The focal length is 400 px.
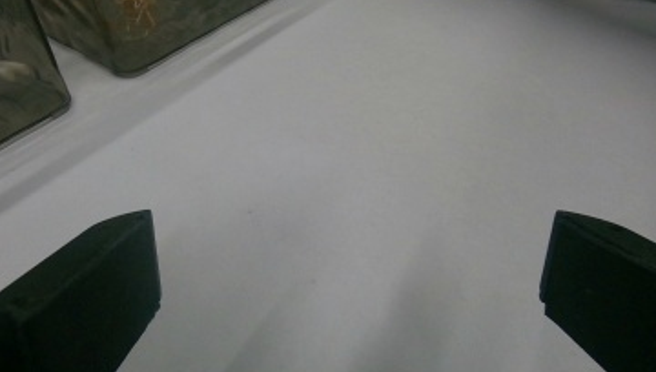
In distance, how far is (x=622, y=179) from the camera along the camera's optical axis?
0.213 metres

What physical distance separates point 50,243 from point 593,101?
0.306 m

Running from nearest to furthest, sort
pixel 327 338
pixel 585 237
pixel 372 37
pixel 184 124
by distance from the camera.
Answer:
pixel 585 237, pixel 327 338, pixel 184 124, pixel 372 37

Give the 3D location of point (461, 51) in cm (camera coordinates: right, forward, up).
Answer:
(9.2, 27.8, 9.2)

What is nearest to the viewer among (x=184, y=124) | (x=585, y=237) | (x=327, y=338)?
(x=585, y=237)

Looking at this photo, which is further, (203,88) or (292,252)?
(203,88)

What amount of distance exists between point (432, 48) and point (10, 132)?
0.246 m

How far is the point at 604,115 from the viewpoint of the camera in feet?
0.821

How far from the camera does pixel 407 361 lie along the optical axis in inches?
5.29

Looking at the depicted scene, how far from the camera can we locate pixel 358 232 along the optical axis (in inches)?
6.55

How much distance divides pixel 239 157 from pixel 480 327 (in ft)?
0.405

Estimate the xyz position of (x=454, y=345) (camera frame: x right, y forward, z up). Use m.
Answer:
(0.045, 0.141, -0.057)

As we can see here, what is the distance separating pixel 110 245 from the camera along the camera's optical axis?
68 millimetres

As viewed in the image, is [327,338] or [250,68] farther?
[250,68]

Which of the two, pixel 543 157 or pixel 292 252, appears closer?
pixel 292 252

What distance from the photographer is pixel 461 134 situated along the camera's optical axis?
21.9cm

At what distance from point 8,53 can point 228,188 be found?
0.101m

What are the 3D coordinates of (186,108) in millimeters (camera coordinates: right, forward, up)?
(-72, 201, 40)

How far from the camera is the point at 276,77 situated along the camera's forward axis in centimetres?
22.9

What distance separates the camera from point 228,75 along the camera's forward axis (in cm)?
22.3

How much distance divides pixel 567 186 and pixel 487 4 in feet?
0.649

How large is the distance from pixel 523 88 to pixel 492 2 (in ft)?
0.398

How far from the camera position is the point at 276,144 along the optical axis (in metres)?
0.193
